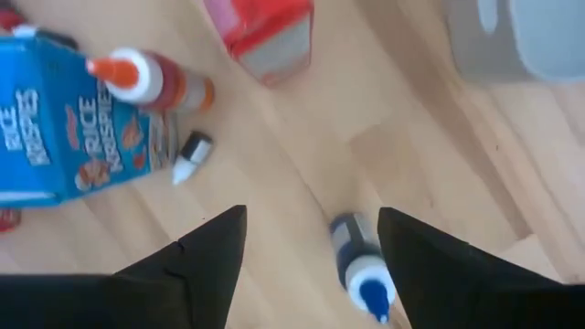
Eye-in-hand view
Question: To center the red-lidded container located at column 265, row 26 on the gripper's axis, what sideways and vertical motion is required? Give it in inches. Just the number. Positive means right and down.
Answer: -0.8, -2.6

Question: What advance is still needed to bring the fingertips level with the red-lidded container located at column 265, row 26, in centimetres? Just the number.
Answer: 4.0

